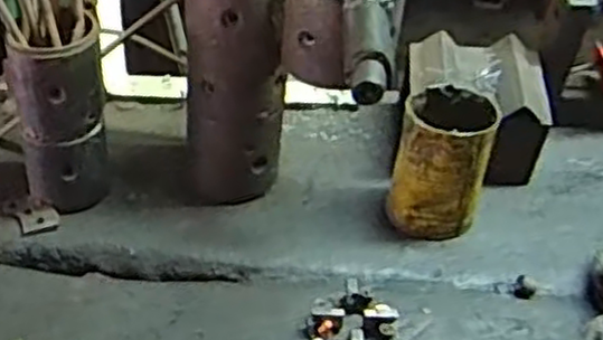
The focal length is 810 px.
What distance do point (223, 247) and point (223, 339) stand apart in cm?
10.3

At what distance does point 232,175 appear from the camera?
76.1cm

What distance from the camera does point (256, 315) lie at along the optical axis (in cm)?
68.2

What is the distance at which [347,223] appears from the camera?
2.544 ft

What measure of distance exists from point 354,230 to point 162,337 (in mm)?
211

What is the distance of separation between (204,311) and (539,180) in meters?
0.362

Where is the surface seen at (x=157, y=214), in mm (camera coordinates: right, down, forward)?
(-138, 42, 767)

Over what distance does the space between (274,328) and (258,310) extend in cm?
2.3

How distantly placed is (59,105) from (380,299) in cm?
32.0

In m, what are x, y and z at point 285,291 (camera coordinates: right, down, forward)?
(-0.015, 0.105, 0.705)

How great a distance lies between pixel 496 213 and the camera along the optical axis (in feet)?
2.626

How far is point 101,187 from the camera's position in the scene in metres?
0.765

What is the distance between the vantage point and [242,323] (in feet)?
2.216

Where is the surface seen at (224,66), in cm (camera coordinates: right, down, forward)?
(-6.8, -8.7, 70.3)

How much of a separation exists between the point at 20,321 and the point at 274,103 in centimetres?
29.6

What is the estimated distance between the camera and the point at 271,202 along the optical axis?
0.787 m

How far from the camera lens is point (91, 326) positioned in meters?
0.660

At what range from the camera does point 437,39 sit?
87.3 centimetres
